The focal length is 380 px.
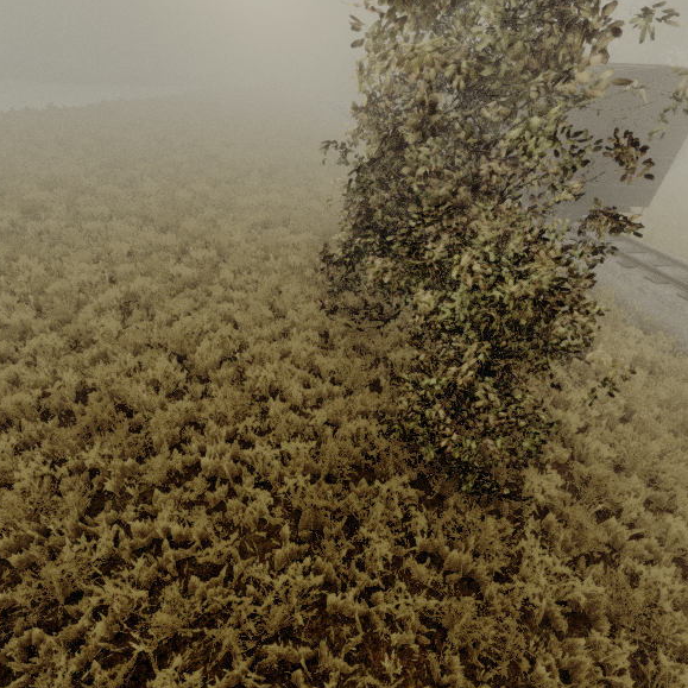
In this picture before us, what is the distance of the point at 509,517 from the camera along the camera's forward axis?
17.5 feet

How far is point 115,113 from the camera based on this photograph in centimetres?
2663

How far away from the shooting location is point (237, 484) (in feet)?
16.5

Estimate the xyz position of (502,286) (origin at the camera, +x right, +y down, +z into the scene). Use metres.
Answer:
(1.22, -0.44, 2.94)

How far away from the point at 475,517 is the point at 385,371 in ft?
10.7

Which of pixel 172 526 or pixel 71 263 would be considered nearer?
pixel 172 526

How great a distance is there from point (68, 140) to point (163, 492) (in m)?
22.6

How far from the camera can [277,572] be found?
4.49 meters

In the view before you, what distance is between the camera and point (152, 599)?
13.7 ft

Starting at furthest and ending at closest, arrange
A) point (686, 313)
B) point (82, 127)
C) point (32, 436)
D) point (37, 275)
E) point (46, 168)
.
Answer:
point (82, 127) → point (46, 168) → point (686, 313) → point (37, 275) → point (32, 436)

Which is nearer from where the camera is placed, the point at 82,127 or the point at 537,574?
the point at 537,574

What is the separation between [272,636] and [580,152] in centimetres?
555

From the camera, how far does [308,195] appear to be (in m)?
16.4

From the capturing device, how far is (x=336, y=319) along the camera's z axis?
27.4 ft

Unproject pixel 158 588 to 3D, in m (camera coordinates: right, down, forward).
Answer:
(-2.08, 2.75, 4.26)

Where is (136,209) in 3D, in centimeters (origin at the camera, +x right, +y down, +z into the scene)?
(-691, -446, 1277)

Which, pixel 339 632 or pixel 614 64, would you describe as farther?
pixel 614 64

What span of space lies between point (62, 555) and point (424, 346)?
4.63 m

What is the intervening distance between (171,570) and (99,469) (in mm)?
2083

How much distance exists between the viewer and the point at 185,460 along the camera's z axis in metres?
5.47

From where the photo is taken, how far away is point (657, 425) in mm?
6238

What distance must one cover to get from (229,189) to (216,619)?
15.5 m

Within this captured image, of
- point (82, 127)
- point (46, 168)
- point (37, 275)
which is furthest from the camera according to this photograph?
point (82, 127)
